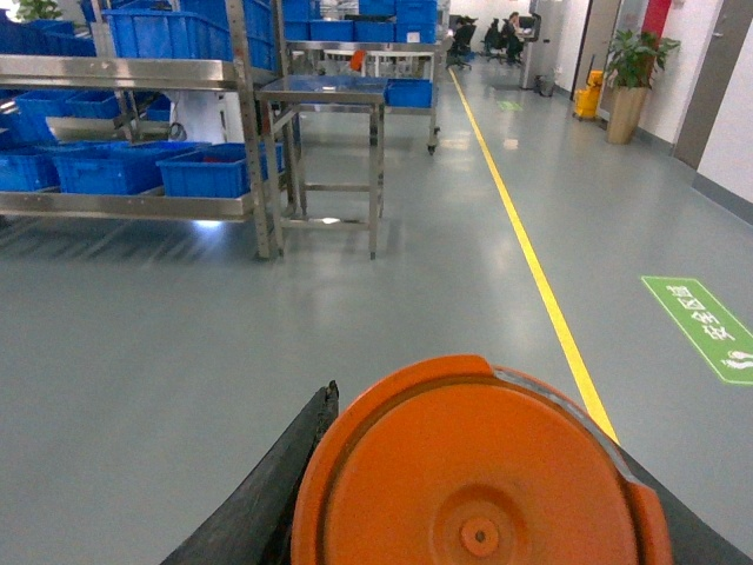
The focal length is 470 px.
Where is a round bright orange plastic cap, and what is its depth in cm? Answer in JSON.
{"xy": [461, 462], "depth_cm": 6.6}
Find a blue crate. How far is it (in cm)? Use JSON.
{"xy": [27, 170], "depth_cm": 212.3}
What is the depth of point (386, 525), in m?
0.07
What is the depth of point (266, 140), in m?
2.11
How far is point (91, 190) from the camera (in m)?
2.12
